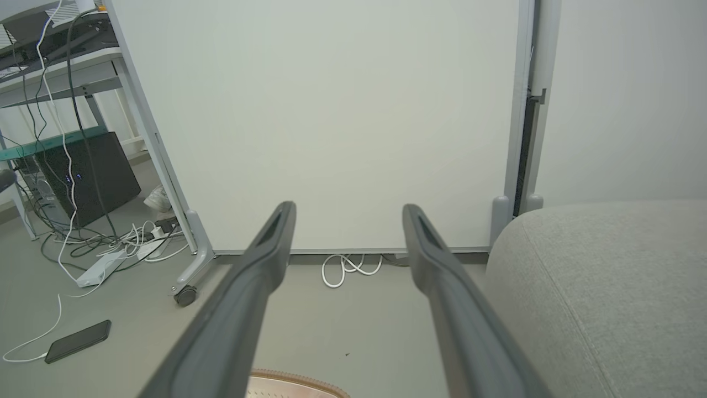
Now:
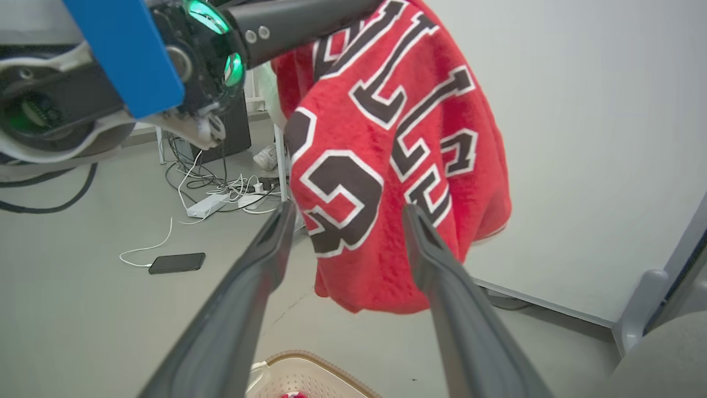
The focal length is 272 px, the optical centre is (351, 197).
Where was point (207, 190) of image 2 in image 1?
[98, 253]
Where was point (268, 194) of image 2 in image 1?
[170, 236]
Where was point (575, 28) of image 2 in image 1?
[381, 24]
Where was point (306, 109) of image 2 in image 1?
moved
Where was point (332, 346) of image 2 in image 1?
[266, 357]
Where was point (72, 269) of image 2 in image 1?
out of view
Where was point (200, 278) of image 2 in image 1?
[114, 345]
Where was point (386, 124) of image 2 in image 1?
moved
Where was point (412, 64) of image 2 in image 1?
moved
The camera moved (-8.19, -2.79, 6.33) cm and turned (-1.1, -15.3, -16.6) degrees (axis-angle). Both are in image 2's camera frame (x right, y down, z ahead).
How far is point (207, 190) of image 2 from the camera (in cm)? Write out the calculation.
In image 1: (98, 253)
Lens distortion: too large to triangulate
Depth by eye: about 142.9 cm
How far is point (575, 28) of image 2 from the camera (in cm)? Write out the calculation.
In image 1: (381, 24)
Lens distortion: too large to triangulate
Depth by eye: about 46.5 cm
